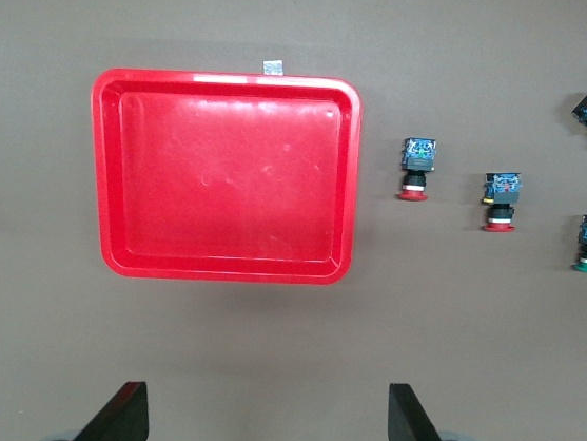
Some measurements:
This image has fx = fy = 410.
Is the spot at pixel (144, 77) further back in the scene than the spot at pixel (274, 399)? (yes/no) no
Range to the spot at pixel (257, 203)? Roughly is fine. 55 cm
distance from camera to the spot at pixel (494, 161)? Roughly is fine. 55 cm
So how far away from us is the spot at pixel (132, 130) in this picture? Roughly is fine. 53 cm
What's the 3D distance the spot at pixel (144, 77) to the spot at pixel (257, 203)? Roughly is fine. 20 cm
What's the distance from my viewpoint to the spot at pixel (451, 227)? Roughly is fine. 56 cm
